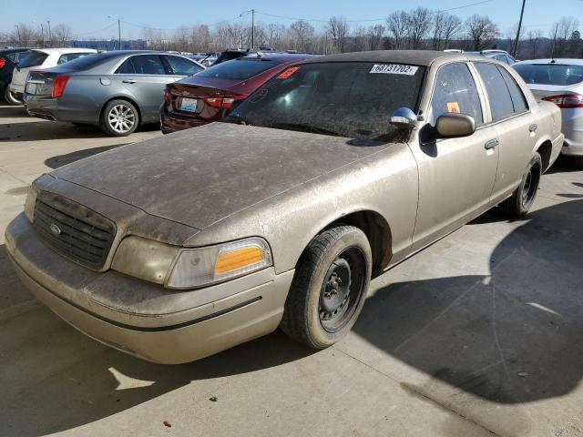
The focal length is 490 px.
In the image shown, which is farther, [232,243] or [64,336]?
[64,336]

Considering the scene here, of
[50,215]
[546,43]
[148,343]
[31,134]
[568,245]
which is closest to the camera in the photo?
[148,343]

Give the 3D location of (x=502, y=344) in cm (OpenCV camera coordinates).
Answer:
(125, 75, 288)

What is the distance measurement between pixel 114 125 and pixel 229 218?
7.27 metres

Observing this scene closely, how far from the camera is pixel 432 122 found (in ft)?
10.6

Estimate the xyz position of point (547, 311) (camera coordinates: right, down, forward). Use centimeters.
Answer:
(171, 62, 325)

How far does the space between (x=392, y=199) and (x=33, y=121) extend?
10.2m

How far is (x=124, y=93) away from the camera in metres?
8.57

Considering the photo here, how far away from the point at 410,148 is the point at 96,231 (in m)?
1.88

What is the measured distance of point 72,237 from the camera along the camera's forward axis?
2344 millimetres

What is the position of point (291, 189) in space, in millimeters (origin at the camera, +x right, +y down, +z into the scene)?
(2, -143, 2422)

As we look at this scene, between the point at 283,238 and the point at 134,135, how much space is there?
754 centimetres

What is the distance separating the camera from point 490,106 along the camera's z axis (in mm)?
3947

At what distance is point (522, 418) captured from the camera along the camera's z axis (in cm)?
230

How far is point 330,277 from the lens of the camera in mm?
2701

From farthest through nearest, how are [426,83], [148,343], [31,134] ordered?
[31,134] > [426,83] > [148,343]

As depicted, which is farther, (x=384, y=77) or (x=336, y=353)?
(x=384, y=77)

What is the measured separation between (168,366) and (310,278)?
931 mm

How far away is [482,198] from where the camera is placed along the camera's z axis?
154 inches

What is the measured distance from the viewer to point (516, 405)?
2381 millimetres

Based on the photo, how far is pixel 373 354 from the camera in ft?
9.04

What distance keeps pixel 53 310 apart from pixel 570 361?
2782mm
